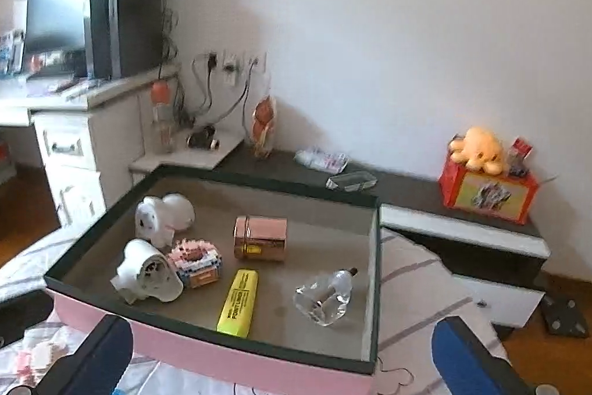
(1) Would the pink block donut sit on the right once the photo is rotated through 180 degrees? Answer in JSON.
Solution: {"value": "yes"}
(2) Suppose a robot drags the pink block donut a little to the right. Relative to the image, is that toward the centre or away from the centre? Answer in JSON.
Solution: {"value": "toward the centre"}
